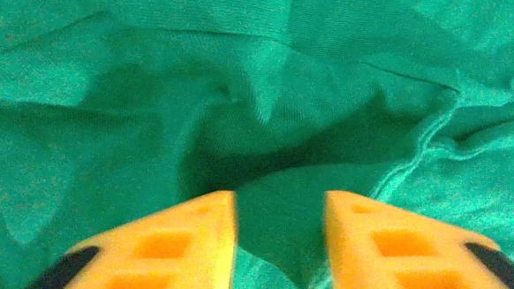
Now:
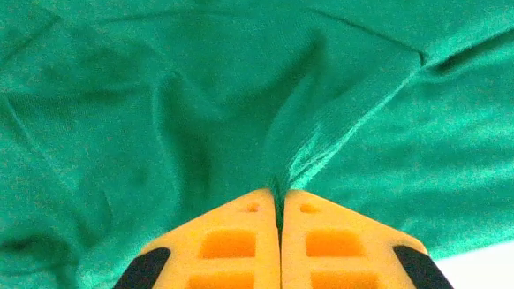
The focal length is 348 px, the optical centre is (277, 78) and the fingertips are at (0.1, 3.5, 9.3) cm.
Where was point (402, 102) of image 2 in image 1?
[421, 178]
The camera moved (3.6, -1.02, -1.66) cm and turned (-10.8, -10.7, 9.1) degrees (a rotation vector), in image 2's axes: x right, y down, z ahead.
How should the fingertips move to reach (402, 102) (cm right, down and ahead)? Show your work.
Match in image 1: (421, 178)
Lens distortion: small
Without the rotation = (421, 178) rotated by (10.8, 10.7, -9.1) degrees = (509, 86)
Parallax in x = 509 - 402 = 107 px
Pixels from centre = 509 - 277 = 232 px
Depth = (focal length × move right - pixels from centre × move ahead) / parallax = (348 × 3.6 - 232 × (-1.66)) / 107 = (1252.8 - (-385.12)) / 107 = 1637.92 / 107 = 15.3 cm
Right of the camera = (x - centre x) × depth / focal length = (402 - 277) × 15.3 / 348 = 5.5 cm
Down from the camera = (y - centre y) × depth / focal length = (102 - 78) × 15.3 / 348 = 1.1 cm
From the fingertips = (right, down, depth) - fingertips = (5.5, 1.1, 15.3) - (0.1, 3.5, 9.3) = (5.4, -2.4, 6.0) cm
Would closing now pinch that exact spot? no
